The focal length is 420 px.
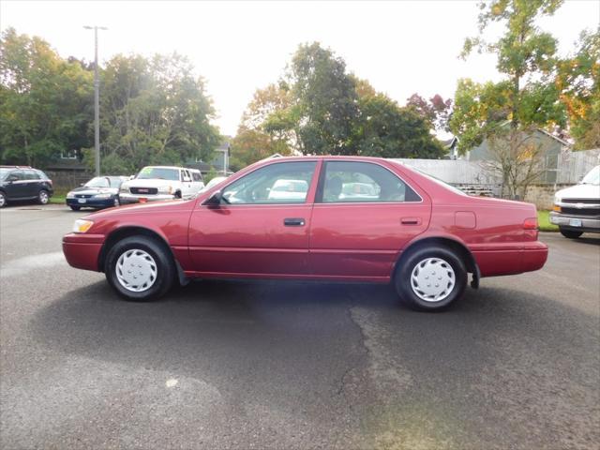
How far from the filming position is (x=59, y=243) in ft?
27.5

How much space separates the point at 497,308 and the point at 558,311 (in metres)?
0.62

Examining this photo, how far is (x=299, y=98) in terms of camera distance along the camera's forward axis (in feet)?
123

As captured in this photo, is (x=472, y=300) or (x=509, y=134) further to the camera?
(x=509, y=134)

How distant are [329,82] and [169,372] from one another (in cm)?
3526

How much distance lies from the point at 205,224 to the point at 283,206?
0.82 meters

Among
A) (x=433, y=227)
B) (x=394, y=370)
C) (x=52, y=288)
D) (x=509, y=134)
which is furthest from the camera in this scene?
(x=509, y=134)

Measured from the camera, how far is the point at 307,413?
2373 millimetres

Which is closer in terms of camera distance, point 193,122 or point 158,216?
point 158,216

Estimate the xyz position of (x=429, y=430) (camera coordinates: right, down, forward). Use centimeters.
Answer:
(69, 109, 223)

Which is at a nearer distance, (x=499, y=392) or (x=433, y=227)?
(x=499, y=392)

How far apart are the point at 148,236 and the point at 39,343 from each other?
4.91 feet

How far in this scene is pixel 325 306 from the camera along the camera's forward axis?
444cm

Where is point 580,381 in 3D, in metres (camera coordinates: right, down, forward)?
(1.90, 1.06, 2.84)

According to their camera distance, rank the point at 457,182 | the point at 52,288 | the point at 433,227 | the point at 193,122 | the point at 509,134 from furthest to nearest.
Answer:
the point at 193,122
the point at 457,182
the point at 509,134
the point at 52,288
the point at 433,227

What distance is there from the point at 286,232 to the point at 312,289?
4.11ft

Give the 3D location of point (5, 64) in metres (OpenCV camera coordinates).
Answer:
(-21.69, -11.83, 30.86)

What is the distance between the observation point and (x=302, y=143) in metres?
37.3

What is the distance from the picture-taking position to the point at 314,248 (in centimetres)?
412

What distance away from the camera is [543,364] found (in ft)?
10.2

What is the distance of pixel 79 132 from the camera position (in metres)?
32.3

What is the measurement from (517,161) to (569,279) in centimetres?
1441

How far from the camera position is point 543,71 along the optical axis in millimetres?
20656
